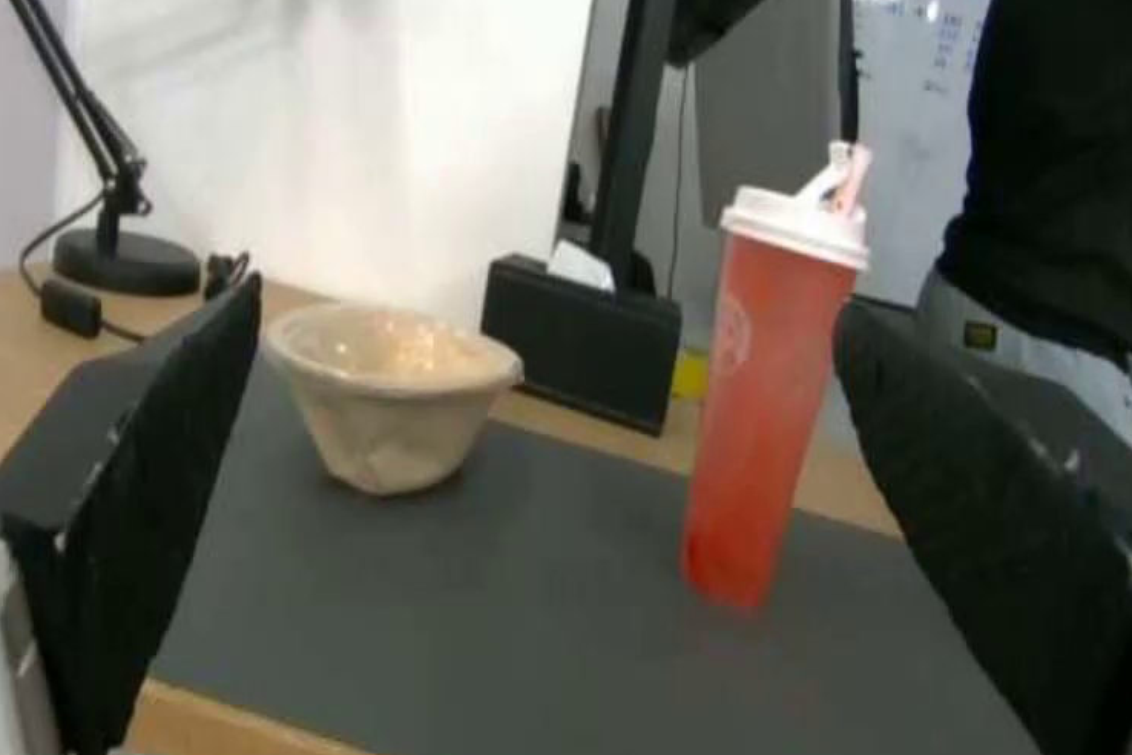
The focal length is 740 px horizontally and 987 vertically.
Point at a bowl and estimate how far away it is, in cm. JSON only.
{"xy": [393, 387], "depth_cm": 42.7}
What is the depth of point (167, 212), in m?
1.001
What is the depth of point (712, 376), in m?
0.459
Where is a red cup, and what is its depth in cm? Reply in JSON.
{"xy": [792, 257], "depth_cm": 41.7}
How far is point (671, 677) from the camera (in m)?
0.378
